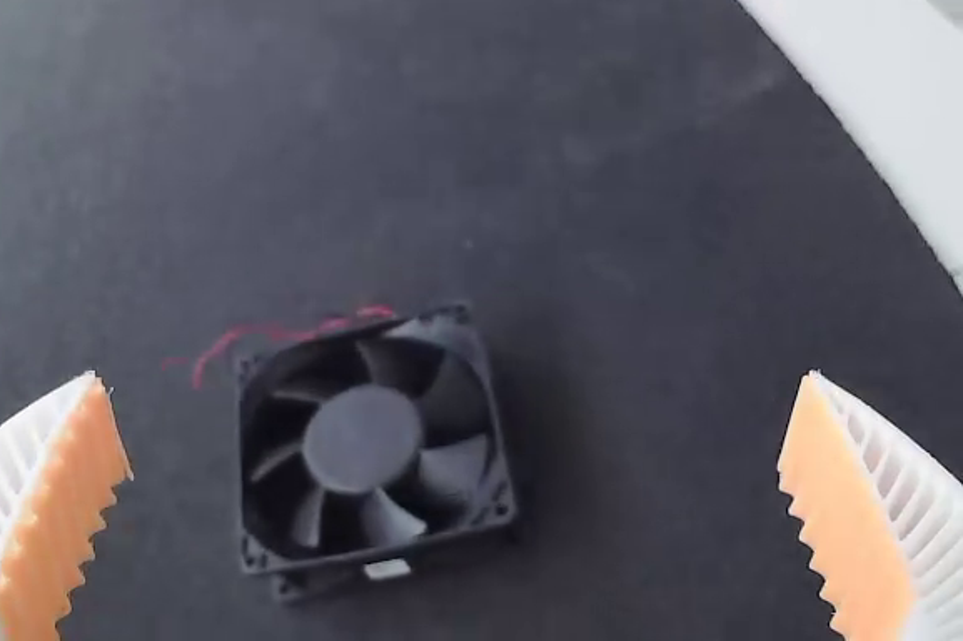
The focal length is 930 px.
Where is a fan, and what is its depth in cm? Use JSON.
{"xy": [374, 453], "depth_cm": 30.2}
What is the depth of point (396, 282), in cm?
39.8
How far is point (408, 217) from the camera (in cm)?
42.4
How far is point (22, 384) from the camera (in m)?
0.41
